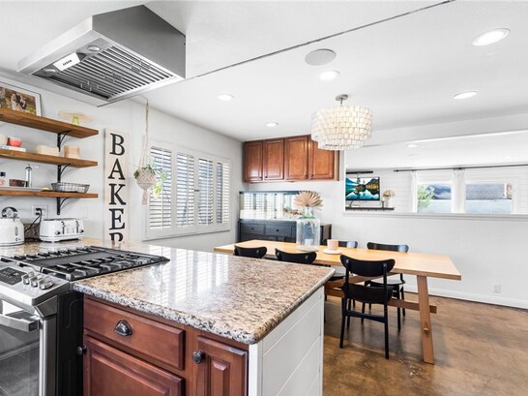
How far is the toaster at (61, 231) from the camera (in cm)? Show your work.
Opposite edges: (39, 231), (83, 229)
Real span ≈ 36.9 cm
Span in the image = √((83 - 39)² + (231 - 229)²) = 44 px
Focal length ≈ 280 px
Distance from the camera = focal length · real span / span in the image = 280 · 36.9 / 44 = 234.8 cm
